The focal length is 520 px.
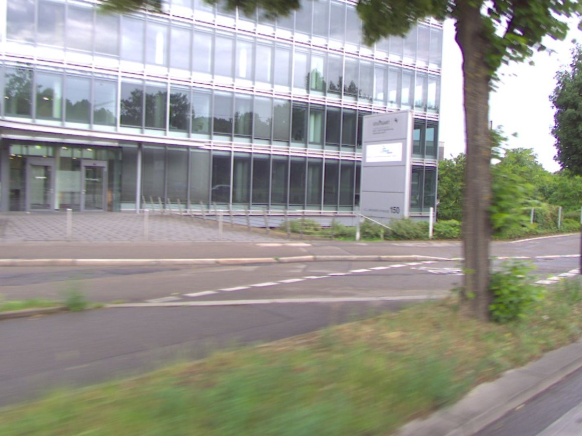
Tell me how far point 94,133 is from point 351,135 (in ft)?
63.2

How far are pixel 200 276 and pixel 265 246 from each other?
452 cm

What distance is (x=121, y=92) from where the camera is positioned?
2775 centimetres

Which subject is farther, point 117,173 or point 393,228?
point 117,173

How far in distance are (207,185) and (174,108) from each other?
7.44m

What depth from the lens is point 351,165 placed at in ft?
124

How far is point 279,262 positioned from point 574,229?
15344 mm

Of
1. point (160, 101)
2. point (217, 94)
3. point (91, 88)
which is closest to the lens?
point (91, 88)

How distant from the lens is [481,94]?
564 centimetres

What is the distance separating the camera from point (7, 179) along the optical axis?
78.4 ft

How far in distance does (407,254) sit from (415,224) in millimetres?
3890

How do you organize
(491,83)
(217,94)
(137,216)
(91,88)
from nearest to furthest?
(491,83) → (137,216) → (91,88) → (217,94)

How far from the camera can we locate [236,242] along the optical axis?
15055mm

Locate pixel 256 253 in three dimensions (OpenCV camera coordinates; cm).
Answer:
(-89, 86, 1312)

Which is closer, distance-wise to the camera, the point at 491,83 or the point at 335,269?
the point at 491,83

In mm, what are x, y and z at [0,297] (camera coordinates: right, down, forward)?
(-4386, 1158, 7610)

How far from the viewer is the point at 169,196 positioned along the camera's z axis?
2965cm

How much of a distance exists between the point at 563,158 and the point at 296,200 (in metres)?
16.4

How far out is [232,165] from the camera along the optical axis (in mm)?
31757

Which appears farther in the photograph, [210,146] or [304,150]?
[304,150]

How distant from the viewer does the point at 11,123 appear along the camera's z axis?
20866 millimetres

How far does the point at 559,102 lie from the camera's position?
109ft

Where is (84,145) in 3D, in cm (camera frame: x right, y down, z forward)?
(-1093, -368, 2670)
